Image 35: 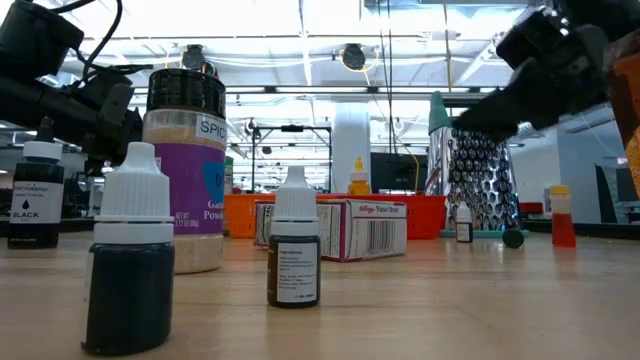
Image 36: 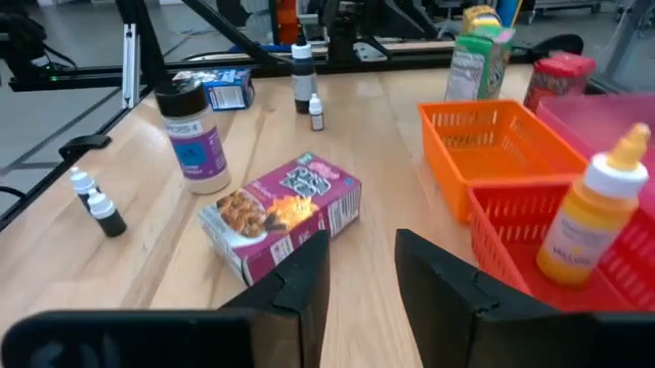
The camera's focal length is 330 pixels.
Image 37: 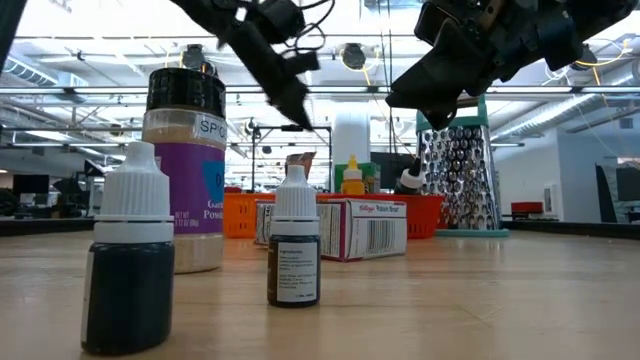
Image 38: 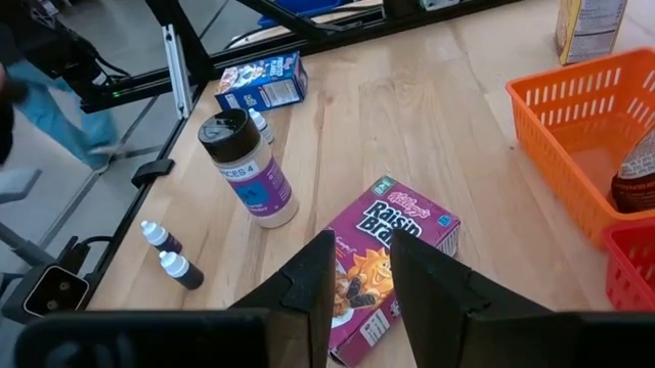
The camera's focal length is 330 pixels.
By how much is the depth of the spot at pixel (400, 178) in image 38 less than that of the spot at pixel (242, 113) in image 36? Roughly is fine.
20 centimeters
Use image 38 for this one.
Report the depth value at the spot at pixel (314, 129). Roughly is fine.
roughly 41 centimeters
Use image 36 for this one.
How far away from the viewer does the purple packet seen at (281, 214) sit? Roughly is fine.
roughly 26 centimeters
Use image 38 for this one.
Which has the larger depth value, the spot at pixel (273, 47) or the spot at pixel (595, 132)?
the spot at pixel (273, 47)
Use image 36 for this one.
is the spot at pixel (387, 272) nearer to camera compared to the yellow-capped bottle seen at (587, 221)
nope
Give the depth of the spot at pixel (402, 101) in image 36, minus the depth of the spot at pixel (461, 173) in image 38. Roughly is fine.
22 centimeters
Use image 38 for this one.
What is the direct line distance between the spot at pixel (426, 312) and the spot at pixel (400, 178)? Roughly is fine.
roughly 25 centimeters
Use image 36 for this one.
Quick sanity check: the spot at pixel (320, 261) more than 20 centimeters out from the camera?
nope
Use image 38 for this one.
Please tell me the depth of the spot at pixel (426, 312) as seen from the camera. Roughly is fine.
roughly 8 centimeters
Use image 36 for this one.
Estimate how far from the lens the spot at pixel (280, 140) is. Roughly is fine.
roughly 44 centimeters
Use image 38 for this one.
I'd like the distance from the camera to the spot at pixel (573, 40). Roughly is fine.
roughly 34 centimeters
